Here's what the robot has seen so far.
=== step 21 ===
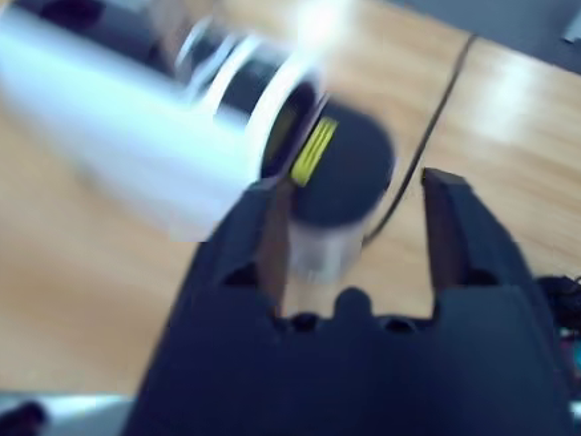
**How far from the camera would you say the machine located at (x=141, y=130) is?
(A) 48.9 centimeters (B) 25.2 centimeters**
B

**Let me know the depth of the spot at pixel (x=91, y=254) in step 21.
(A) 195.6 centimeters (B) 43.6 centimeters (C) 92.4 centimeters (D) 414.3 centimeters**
B

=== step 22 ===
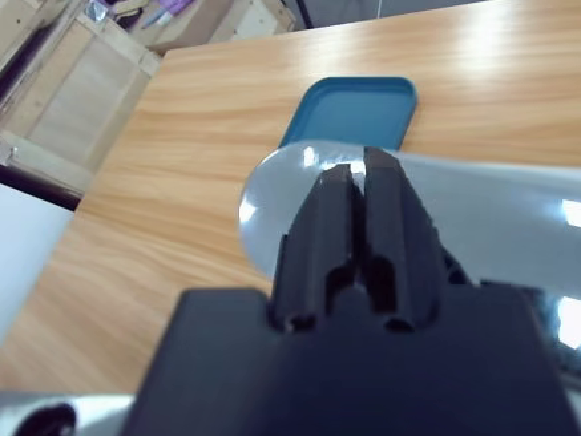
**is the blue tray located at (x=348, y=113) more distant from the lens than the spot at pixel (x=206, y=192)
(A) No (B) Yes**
A

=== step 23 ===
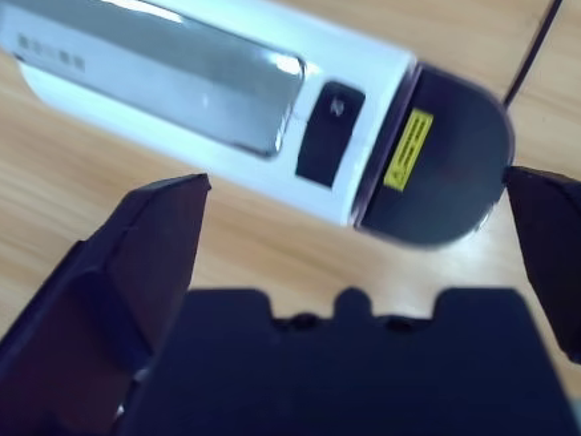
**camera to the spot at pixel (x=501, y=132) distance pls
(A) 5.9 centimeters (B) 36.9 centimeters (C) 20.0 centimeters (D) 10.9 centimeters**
C

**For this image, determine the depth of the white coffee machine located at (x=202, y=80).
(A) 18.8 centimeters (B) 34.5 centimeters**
A

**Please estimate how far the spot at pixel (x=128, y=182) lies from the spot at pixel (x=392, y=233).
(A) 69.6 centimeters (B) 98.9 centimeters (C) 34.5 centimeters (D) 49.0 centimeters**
C

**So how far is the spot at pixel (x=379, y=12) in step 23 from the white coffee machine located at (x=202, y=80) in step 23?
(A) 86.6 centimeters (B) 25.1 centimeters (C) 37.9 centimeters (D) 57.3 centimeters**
B

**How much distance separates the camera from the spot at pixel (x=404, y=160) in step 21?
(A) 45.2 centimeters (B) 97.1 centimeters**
A

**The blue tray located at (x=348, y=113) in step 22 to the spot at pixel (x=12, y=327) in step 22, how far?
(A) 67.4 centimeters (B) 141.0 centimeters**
A

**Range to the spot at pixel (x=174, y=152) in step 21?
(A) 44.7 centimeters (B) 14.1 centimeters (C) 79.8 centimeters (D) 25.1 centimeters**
D

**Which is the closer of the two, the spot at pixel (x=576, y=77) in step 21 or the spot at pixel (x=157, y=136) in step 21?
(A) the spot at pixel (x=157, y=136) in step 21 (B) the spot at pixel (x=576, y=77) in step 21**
A

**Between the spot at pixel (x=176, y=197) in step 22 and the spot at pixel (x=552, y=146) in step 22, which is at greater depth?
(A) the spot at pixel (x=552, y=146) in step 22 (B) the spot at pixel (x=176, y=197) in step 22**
B

